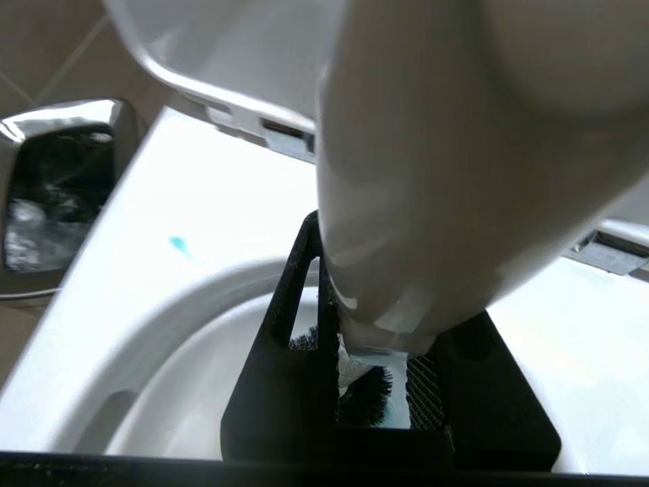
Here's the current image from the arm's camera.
From the viewpoint of this shot, is pixel (147, 351) under 14 cm away? Write 1 for yes and 0 for no. 0
what depth is pixel (52, 445) at
Use cm. Tell me briefly. Roughly 24.9 cm from the viewpoint.
What's the camera depth reading for pixel (143, 263)? Use cm. Tell me briefly. Maybe 27.8 cm.
Pixel (291, 418) vs pixel (96, 112), which is nearer the lens? Tell me briefly. Pixel (291, 418), I think.
Camera distance of pixel (51, 428)? Use cm. Tell me briefly. Close to 25.1 cm.
